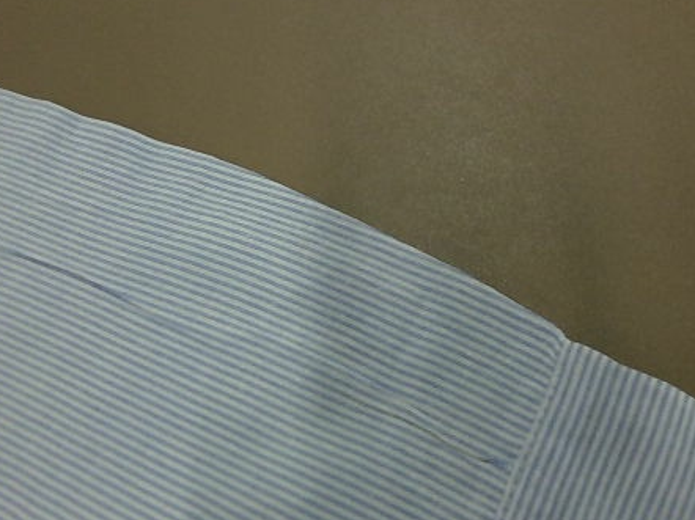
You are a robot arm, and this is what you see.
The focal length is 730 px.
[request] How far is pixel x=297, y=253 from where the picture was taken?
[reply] It's roughly 214 mm from the lens.
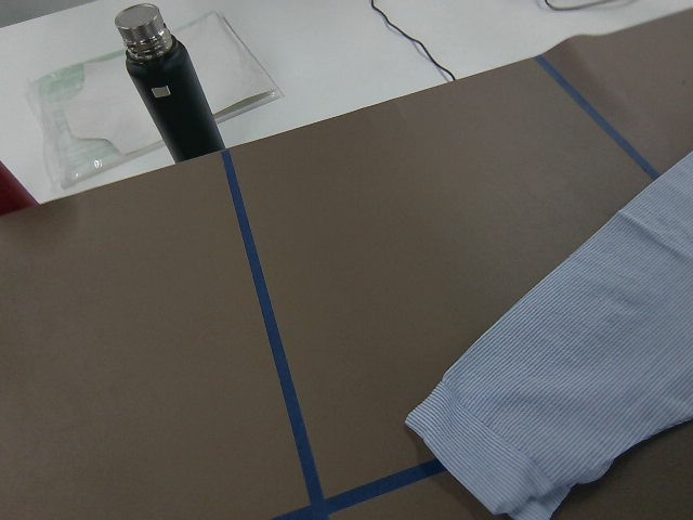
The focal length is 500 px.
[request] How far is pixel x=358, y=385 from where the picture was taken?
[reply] It's roughly 404 mm from the lens.
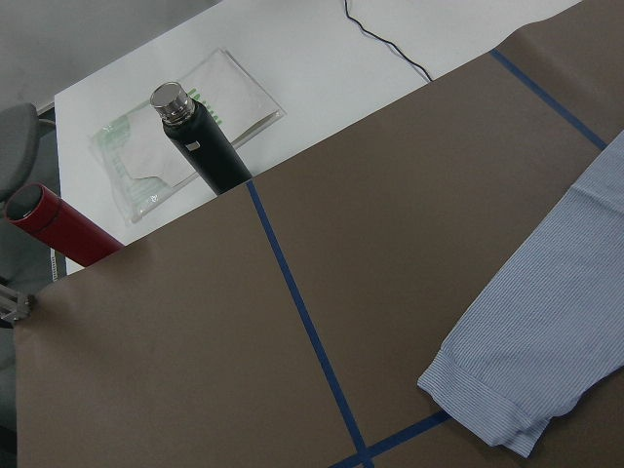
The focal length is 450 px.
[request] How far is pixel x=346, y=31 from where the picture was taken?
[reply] It's roughly 936 mm from the lens.
